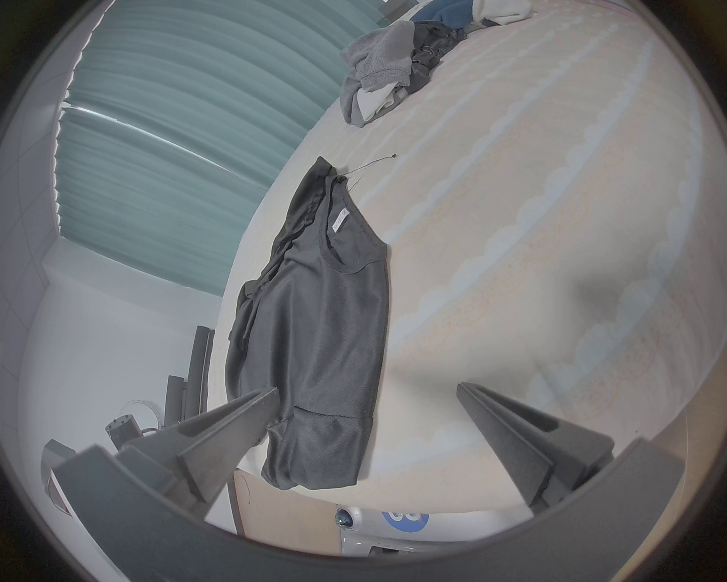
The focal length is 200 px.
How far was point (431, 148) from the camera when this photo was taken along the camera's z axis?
16.5cm

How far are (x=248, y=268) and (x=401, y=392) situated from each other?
700mm

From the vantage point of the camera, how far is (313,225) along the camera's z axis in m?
0.308

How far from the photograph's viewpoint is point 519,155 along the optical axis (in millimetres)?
99

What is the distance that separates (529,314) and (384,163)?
0.224m

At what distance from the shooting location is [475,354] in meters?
0.096

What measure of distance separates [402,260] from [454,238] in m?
0.044

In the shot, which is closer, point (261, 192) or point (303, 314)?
point (303, 314)

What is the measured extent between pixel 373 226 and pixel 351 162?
0.584ft

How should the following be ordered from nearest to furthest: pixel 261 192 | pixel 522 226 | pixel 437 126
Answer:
pixel 522 226, pixel 437 126, pixel 261 192

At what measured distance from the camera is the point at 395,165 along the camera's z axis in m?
0.200

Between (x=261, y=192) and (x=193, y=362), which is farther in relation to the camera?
(x=193, y=362)

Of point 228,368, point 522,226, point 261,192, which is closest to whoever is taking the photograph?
point 522,226

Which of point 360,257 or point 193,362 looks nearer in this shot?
point 360,257

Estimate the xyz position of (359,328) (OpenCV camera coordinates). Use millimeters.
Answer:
(-3, 30, 158)

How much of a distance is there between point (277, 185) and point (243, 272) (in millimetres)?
477

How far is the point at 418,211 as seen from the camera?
0.157 metres

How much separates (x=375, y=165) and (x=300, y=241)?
0.565 ft

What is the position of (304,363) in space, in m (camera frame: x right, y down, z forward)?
(-0.063, 0.078, 0.199)

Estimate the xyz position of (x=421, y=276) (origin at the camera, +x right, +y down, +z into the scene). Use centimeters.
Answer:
(4.2, -1.0, 13.7)

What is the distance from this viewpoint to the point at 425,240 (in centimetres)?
14.3

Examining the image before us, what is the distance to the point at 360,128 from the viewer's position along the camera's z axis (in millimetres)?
318

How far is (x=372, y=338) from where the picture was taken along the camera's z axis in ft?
0.472
